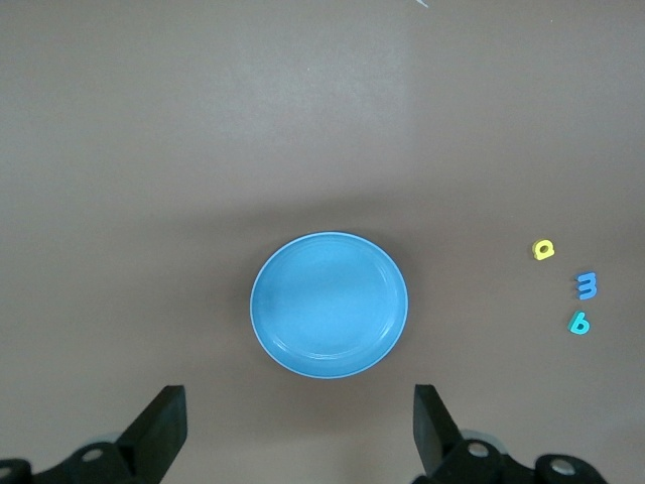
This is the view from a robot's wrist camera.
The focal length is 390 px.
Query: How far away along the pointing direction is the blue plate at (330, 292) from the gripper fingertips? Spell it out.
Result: Thirteen inches
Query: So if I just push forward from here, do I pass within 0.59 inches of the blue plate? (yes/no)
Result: No
